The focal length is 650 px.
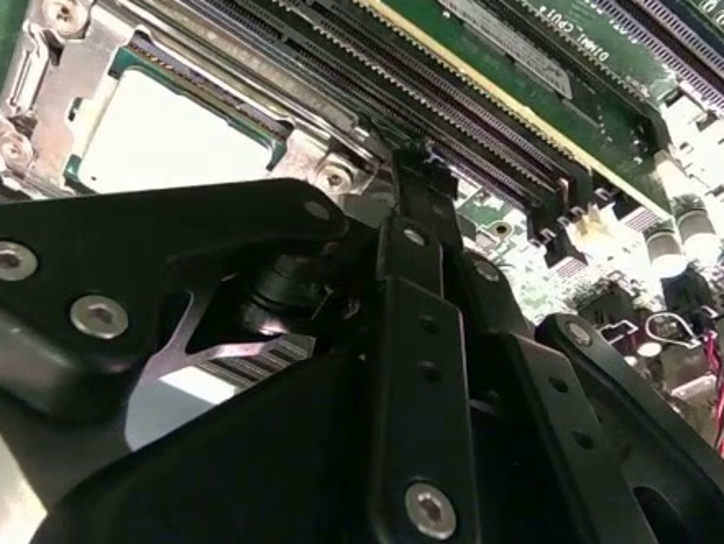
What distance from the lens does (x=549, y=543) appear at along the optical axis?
0.240ft

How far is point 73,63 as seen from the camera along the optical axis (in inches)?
5.52

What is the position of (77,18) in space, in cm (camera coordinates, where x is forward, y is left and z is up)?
(13.3, 6.0, 5.3)

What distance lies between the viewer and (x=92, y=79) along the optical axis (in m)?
0.142

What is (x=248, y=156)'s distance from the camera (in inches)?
6.04

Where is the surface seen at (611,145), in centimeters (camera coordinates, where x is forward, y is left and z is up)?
(11.7, -4.6, 2.3)

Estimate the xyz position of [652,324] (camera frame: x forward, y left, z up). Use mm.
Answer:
(179, -80, -14)

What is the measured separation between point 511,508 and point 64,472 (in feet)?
0.163

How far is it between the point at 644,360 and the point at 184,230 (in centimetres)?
15.1

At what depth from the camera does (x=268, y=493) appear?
0.219ft

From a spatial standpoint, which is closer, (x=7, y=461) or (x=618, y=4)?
(x=7, y=461)

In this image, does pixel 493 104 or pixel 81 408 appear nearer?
pixel 81 408

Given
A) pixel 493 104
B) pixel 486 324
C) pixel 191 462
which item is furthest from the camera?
pixel 493 104

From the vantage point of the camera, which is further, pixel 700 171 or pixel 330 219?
pixel 700 171

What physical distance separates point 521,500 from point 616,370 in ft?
0.131

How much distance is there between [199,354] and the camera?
0.106 m

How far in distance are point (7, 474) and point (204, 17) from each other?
0.328ft

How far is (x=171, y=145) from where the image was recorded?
15.3cm

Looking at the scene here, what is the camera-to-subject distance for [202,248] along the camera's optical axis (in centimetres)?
9.1

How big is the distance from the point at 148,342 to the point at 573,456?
0.051 m

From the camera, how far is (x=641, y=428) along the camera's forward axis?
100 mm

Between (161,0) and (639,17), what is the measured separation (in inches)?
3.71

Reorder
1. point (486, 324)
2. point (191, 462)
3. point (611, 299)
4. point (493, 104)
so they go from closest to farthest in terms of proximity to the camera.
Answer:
1. point (191, 462)
2. point (486, 324)
3. point (493, 104)
4. point (611, 299)
